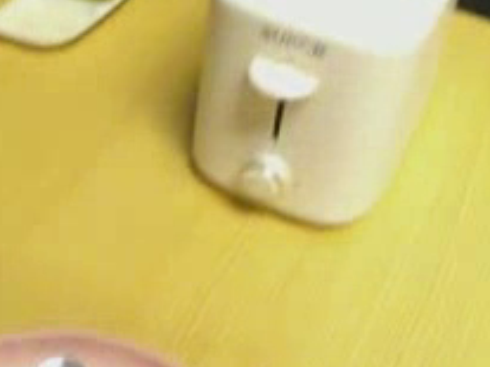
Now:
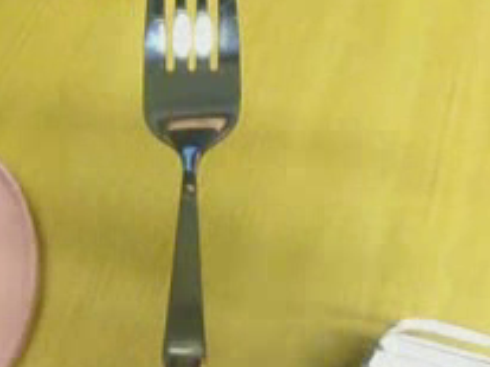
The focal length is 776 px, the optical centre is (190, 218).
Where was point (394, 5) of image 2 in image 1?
out of view
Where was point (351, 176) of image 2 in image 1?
out of view
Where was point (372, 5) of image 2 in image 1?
out of view
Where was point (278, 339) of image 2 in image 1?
out of view
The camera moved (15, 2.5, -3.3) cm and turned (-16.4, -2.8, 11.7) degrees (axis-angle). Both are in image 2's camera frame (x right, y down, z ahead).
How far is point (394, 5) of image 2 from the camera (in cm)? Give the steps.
In image 1: out of view, so can't triangulate
Depth ≈ 48.3 cm
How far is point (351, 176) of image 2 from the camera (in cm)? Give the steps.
In image 1: out of view, so can't triangulate
Depth ≈ 42.8 cm
